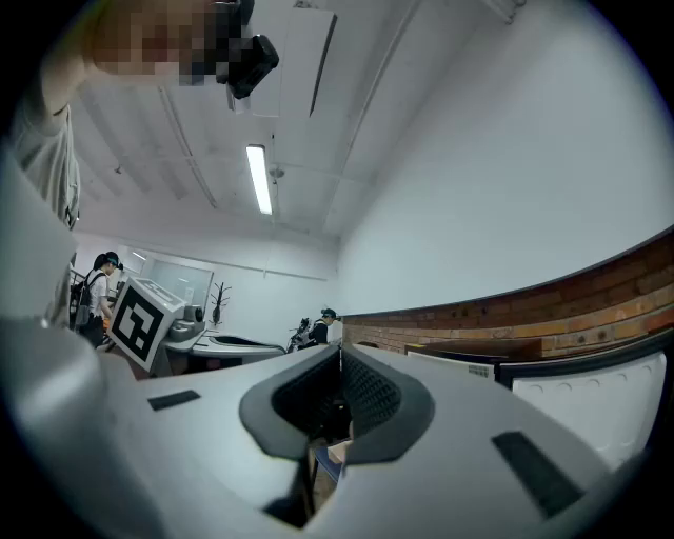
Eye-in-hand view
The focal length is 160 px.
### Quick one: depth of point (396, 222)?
The camera is 51.6 in from point (396, 222).

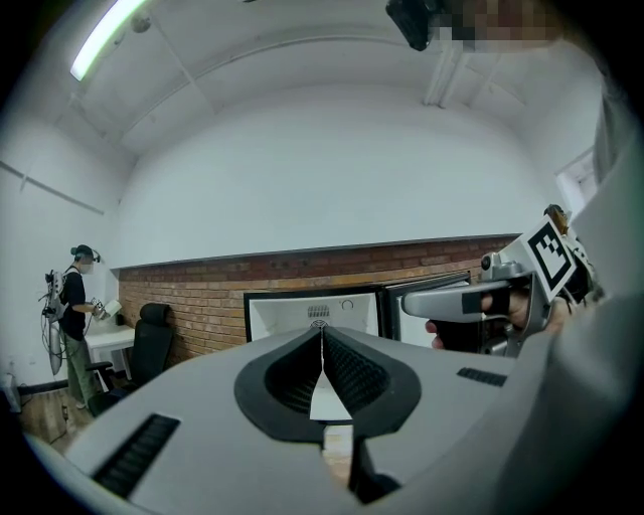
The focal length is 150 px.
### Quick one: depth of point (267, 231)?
The camera is 29.9 in from point (267, 231).

